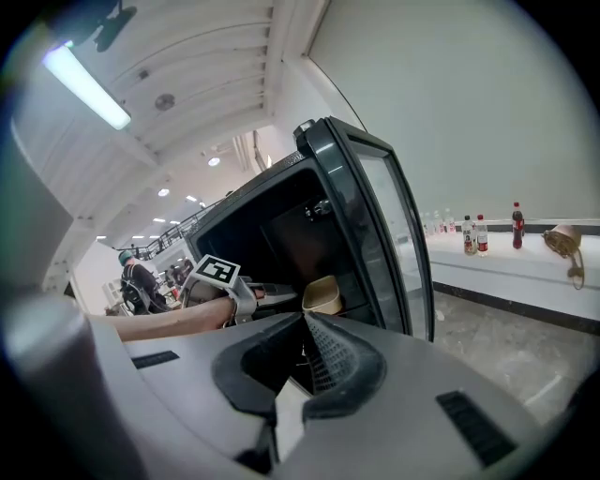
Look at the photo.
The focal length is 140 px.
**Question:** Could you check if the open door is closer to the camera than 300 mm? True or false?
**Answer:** True

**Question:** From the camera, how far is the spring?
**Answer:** Spring not visible

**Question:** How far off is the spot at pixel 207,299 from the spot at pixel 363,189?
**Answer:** 284 mm

